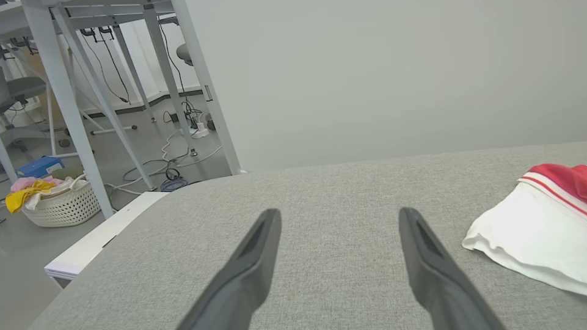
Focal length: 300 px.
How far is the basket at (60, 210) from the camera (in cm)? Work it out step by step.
Physical size ≈ 12.4 cm
Edge pixels: (56, 195), (65, 226)
Apparent size = √((65 − 56)² + (226 − 195)²) = 32 px
Distance from the camera = focal length × physical size ÷ apparent size = 300 × 12.4 ÷ 32 = 116.2 cm
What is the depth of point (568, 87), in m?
0.569
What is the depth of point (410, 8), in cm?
52.5
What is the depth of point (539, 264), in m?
0.221
